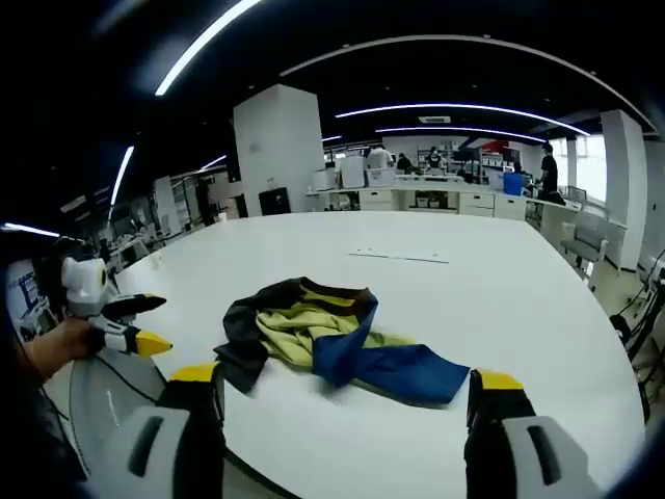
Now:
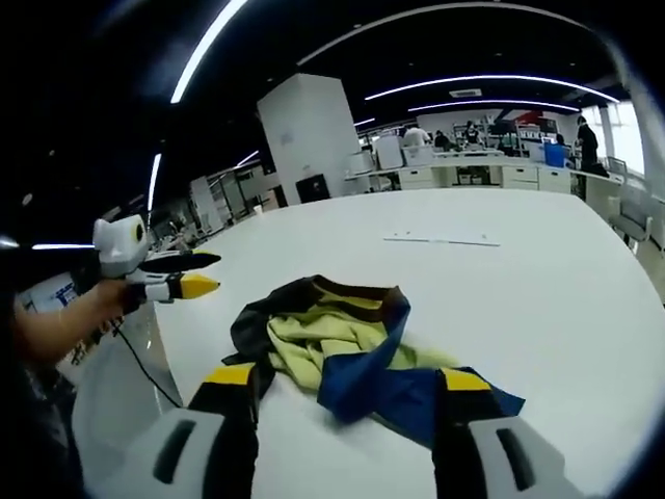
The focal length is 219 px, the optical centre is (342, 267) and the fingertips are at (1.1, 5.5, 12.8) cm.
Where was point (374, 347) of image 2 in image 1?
[350, 332]
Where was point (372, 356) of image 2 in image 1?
[352, 335]
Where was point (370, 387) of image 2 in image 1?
[351, 360]
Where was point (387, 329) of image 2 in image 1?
[358, 320]
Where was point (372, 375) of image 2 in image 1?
[353, 350]
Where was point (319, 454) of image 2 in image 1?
[315, 416]
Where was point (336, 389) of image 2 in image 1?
[326, 360]
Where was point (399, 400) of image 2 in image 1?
[374, 369]
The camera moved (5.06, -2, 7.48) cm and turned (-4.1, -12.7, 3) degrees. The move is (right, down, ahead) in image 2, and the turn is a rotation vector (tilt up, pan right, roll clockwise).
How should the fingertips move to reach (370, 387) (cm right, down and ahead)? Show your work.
In image 1: (351, 360)
Lens distortion: too large to triangulate
Depth ≈ 19.1 cm
Right of the camera ≈ 2.7 cm
Down from the camera ≈ 11.7 cm
Offset = (right, down, depth) − fingertips = (2.7, 11.7, 19.1) − (1.1, 5.5, 12.8) = (1.6, 6.2, 6.3) cm
Between the fingers? no
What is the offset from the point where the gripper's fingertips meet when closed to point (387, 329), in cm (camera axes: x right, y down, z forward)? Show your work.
In image 1: (358, 320)
Lens distortion: small
Without the rotation = (358, 320) rotated by (4.1, 12.7, -3) degrees = (410, 303)
Disparity in y = 303 − 329 = -26 px
Pixels from centre = 303 − 267 = 36 px
Depth = (focal length × move down − pixels from centre × move ahead) / disparity = (219 × (-2) − 36 × 7.48) / (-26) = (-438 − 269.28) / (-26) = -707.28 / (-26) = 27.2 cm
Right of the camera ≈ 5.8 cm
Down from the camera ≈ 8.0 cm
Offset = (right, down, depth) − fingertips = (5.8, 8.0, 27.2) − (1.1, 5.5, 12.8) = (4.7, 2.5, 14.4) cm
Between the fingers? no
